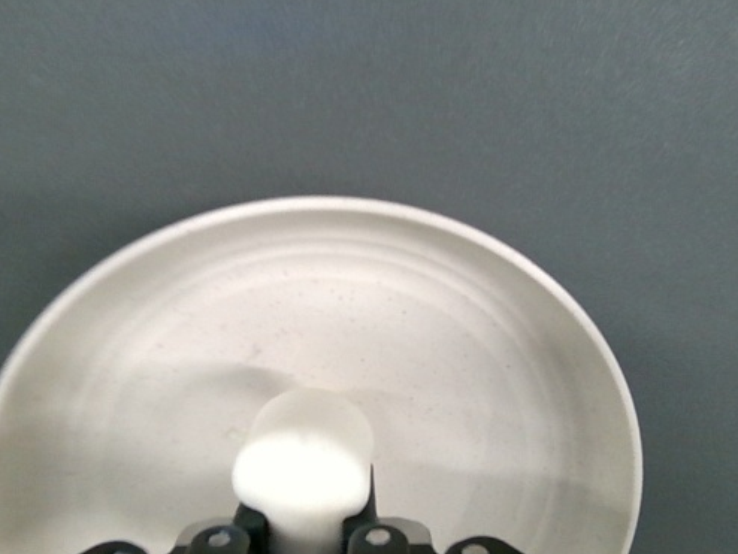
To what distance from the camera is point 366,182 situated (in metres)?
0.174

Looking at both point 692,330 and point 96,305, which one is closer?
point 96,305

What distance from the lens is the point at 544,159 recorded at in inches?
6.96

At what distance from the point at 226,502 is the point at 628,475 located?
12.9 centimetres

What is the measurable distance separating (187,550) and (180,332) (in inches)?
2.75

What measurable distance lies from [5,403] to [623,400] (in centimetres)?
18.0

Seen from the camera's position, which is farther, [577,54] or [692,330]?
[692,330]

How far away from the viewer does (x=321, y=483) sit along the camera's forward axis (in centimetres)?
12.7

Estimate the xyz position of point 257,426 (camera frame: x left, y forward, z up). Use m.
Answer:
(0.027, 0.140, -0.037)

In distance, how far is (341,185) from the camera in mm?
174

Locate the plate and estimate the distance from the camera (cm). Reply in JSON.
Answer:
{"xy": [495, 371], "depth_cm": 18.4}

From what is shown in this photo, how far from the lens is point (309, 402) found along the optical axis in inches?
5.89

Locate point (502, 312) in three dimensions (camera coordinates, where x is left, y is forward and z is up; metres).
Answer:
(-0.040, 0.176, -0.011)

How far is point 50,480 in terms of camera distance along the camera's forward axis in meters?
0.172

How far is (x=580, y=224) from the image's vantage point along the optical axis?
7.23 inches

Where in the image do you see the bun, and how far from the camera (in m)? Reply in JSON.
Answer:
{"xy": [304, 472], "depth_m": 0.127}

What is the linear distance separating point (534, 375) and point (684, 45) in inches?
4.19

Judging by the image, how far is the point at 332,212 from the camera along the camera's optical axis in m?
0.159

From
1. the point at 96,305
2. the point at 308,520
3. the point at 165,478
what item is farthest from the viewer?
the point at 165,478
